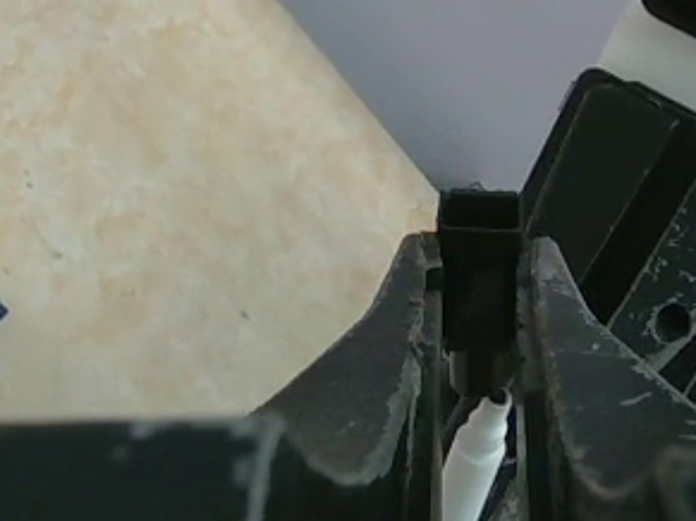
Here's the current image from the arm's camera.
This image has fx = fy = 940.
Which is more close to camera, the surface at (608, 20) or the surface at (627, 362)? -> The surface at (627, 362)
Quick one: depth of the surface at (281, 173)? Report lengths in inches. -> 26.0 in
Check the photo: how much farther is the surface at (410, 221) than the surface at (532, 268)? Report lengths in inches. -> 24.7 in
